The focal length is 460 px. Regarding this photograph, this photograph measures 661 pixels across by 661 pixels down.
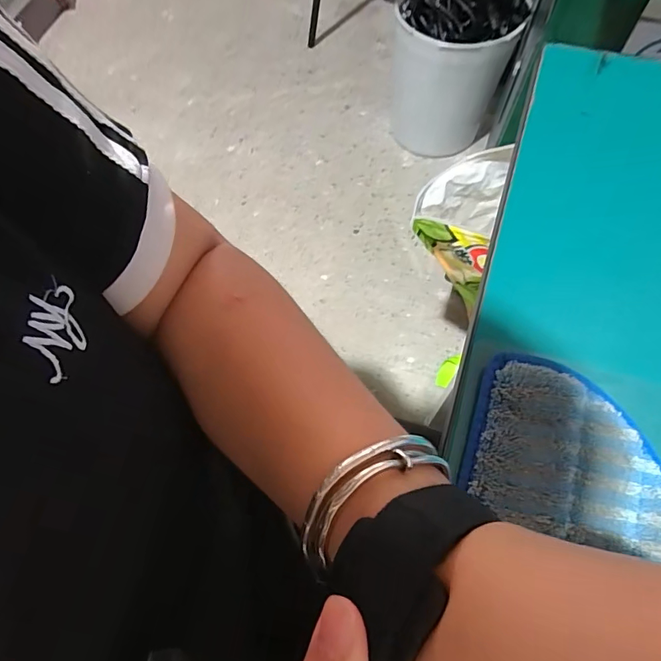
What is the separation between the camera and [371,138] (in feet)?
4.384

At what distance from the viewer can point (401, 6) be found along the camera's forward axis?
42.82 inches

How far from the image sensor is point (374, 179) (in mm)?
1275

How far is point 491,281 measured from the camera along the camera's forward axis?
66.0 cm

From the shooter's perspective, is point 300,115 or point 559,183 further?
point 300,115

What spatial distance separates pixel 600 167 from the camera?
480 millimetres

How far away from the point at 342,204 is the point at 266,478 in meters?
1.133

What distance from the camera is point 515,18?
104.6cm

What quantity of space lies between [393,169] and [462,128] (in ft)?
0.609

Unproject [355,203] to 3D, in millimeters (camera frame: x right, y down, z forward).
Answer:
(58, -318, 1256)

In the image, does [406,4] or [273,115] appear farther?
[273,115]

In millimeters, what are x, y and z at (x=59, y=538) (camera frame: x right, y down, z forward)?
(-106, 82, 166)

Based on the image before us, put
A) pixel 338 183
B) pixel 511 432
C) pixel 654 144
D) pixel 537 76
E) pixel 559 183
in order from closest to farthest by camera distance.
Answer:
pixel 511 432 < pixel 537 76 < pixel 654 144 < pixel 559 183 < pixel 338 183

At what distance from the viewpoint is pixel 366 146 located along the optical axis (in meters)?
1.331

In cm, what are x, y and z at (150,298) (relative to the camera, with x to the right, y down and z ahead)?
(-9.4, -1.4, 23.7)

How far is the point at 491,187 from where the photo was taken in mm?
701

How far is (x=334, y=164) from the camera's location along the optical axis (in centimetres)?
131.4

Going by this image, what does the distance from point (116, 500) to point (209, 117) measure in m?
1.510

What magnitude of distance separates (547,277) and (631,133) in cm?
20.8

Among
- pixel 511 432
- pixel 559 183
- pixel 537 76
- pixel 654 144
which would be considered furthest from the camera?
pixel 559 183

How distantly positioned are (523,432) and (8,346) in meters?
0.232

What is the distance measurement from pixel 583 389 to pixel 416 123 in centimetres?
116.2

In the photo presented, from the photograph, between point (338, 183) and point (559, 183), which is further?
point (338, 183)
